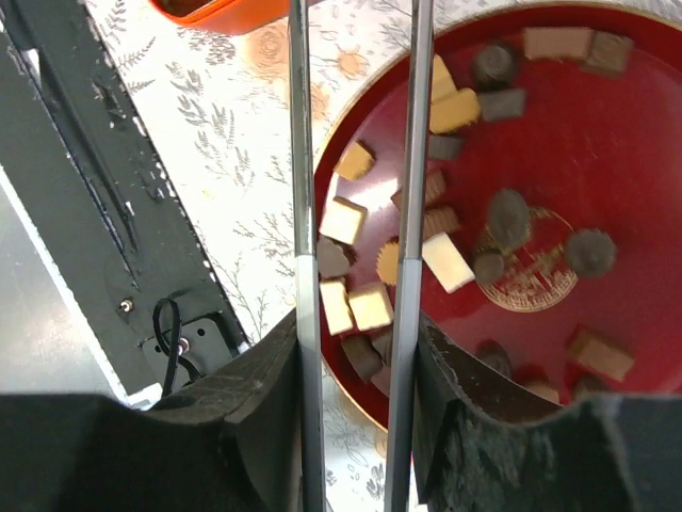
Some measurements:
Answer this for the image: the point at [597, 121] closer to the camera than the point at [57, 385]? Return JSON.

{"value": true}

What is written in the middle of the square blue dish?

The dish is round and red rather than square and blue, and the gold writing in its middle is too unclear to read.

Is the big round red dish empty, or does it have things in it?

It has many small brown, tan and cream pieces in it.

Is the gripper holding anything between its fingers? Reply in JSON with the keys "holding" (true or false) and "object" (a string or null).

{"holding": false, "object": null}

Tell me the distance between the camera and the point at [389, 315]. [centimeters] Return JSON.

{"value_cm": 31.4}

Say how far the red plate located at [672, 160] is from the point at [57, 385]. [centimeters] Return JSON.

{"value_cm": 48.8}

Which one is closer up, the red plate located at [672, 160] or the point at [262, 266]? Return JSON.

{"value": "red plate located at [672, 160]"}

